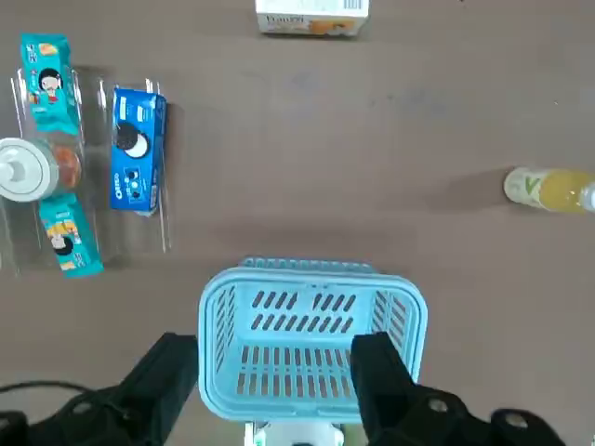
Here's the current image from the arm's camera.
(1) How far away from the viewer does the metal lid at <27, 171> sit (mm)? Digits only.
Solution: 441
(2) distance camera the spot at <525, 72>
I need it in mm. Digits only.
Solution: 615
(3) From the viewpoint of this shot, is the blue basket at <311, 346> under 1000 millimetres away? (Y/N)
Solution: Y.
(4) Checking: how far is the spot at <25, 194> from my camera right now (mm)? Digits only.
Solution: 450
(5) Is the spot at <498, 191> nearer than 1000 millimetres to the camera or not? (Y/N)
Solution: Y.
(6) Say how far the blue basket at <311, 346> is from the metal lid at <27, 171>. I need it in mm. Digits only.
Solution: 537
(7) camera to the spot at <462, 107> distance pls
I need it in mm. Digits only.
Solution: 623
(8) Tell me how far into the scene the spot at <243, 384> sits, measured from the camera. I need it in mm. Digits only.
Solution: 608
